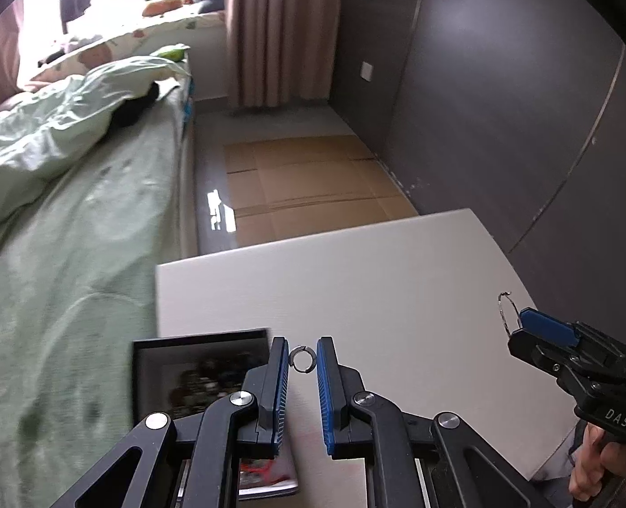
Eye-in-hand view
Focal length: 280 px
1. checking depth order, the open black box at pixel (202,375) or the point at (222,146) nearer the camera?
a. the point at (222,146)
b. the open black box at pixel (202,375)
b.
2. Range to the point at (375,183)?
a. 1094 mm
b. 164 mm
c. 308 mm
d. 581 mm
a.
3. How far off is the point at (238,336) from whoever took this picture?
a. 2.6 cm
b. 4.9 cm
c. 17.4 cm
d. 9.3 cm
c.
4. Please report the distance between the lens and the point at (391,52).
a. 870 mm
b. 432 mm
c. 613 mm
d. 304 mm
a.
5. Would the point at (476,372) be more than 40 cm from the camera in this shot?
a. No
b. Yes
a.
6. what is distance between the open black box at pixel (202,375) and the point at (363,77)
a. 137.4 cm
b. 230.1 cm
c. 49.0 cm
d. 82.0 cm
a.
